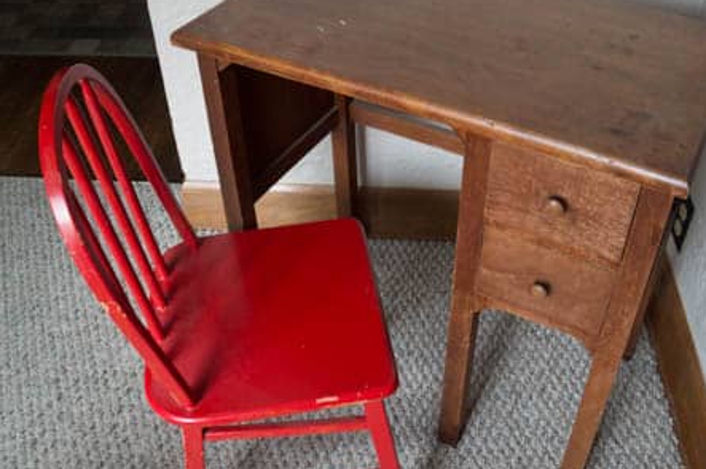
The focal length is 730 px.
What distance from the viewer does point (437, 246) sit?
1.66 meters

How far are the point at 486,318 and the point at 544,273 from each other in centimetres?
56

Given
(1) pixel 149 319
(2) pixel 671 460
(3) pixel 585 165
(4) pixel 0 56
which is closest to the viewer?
(3) pixel 585 165

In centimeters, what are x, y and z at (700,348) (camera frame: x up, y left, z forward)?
(-20, -60, 122)

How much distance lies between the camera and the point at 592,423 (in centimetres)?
108

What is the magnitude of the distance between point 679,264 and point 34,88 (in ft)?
6.25

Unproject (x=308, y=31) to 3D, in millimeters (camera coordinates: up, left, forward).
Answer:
(285, 62, 1018)

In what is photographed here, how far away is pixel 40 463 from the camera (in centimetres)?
129

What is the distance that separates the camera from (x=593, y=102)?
86cm

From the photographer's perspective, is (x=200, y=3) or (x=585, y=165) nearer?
(x=585, y=165)

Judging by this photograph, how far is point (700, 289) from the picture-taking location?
4.06 feet

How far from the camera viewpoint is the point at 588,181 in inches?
32.7

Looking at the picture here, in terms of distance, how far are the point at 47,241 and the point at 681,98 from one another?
1405 mm

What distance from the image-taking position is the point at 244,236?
1.14 meters

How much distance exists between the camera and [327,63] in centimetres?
95

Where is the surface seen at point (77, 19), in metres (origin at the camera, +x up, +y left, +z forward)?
(0.76, 0.98, 2.63)

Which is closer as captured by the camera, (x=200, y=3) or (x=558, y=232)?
(x=558, y=232)

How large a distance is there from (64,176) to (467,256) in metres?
0.52

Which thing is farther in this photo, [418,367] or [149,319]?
[418,367]

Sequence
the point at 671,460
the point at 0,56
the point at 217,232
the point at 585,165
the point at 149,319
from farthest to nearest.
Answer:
the point at 0,56, the point at 217,232, the point at 671,460, the point at 149,319, the point at 585,165

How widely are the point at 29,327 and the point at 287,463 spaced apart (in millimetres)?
628

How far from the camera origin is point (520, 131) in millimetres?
820

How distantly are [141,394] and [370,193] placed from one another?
628 millimetres
